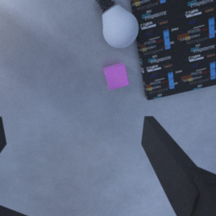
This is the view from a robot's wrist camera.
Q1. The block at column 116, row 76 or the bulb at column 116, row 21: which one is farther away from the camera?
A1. the block

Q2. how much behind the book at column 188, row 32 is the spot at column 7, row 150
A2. 6.4 cm

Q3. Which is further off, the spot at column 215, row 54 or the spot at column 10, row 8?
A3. the spot at column 215, row 54

